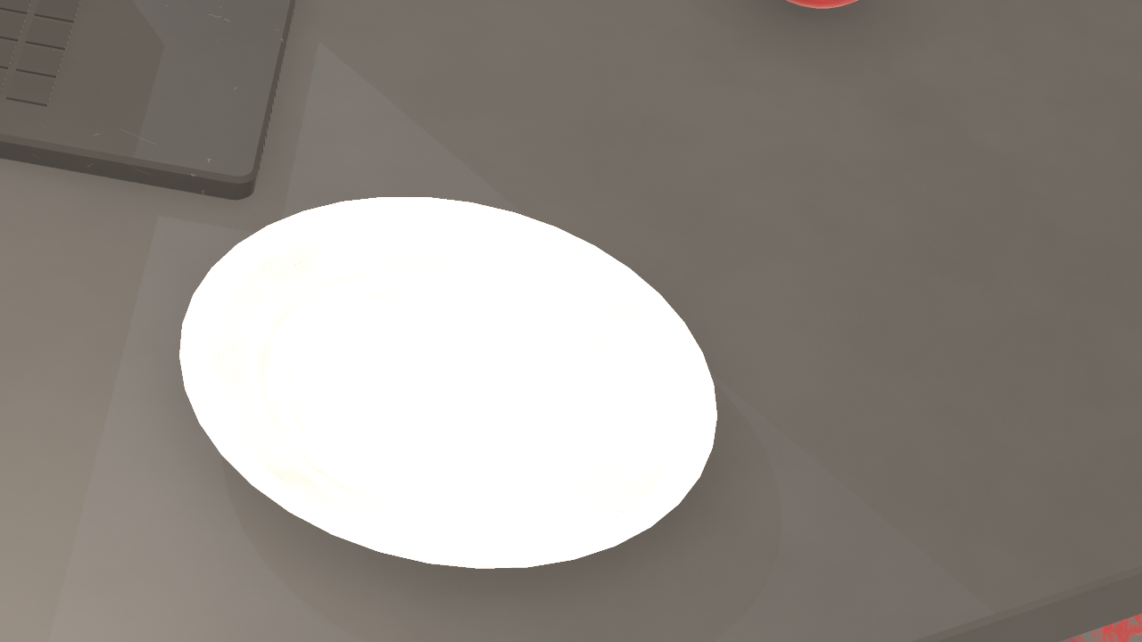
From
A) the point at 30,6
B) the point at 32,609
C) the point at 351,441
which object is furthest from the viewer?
the point at 30,6

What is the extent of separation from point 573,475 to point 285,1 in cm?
28.2

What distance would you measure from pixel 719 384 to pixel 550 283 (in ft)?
0.247

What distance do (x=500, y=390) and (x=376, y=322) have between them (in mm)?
56

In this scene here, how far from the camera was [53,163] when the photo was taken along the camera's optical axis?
115.4 cm

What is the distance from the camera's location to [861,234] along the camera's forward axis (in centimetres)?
122.1

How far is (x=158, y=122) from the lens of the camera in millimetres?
1171

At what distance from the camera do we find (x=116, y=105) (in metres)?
1.174

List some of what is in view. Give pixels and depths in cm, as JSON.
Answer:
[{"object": "plate", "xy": [448, 382], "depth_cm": 110.1}]

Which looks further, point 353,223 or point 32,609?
point 353,223

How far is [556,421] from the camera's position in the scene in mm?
1097

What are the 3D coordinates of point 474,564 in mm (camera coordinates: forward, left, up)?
(1015, 33, -83)

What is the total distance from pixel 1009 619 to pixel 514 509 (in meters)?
0.183

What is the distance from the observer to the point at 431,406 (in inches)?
42.93

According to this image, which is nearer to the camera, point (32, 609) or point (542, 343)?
point (32, 609)

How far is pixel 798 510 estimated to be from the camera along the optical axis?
109.1 cm

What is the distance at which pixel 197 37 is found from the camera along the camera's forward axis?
121.8 centimetres

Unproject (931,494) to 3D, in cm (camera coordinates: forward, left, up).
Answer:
(111.1, -13.4, -6.4)
